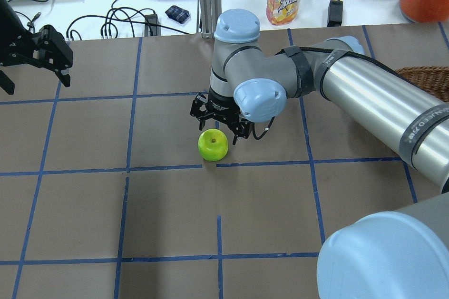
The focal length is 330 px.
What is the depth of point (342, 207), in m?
0.82
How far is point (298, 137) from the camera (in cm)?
90.6
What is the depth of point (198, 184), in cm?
86.5
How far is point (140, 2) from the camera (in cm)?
128.2
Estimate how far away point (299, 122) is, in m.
0.93
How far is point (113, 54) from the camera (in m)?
1.07
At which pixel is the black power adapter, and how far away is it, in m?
(152, 24), 1.179 m
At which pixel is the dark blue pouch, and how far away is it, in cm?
(180, 15), 121.0 cm
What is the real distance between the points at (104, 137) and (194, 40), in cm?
43.1
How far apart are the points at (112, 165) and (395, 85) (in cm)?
70.4
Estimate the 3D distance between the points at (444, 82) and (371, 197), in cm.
39.7
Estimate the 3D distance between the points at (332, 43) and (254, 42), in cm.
12.8
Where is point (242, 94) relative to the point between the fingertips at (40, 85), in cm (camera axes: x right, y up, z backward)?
32.5, -1.7, 0.6
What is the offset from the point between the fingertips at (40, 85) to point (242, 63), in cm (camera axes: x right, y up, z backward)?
32.7, 3.6, -0.3
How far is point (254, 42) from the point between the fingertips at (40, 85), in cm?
35.9
